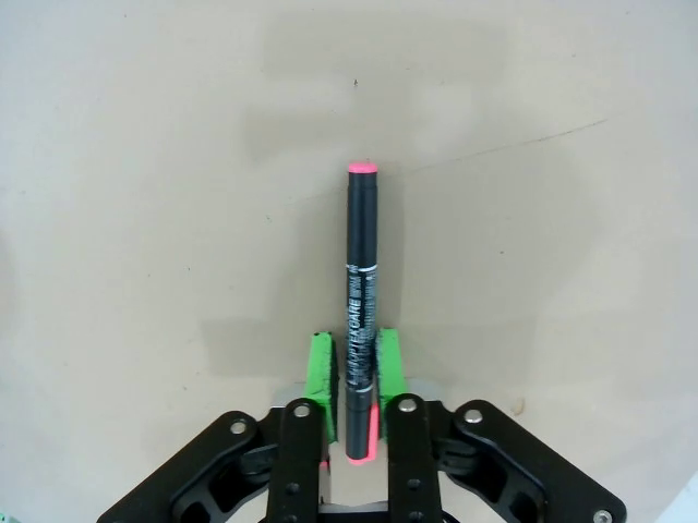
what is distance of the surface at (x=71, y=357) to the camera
Depth: 15.7cm.
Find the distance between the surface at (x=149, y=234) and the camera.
Depth: 13.1cm.
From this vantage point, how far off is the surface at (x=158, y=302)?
Maybe 14.3cm.
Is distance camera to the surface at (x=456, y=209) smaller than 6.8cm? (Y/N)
N
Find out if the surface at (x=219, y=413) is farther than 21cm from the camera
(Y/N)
N
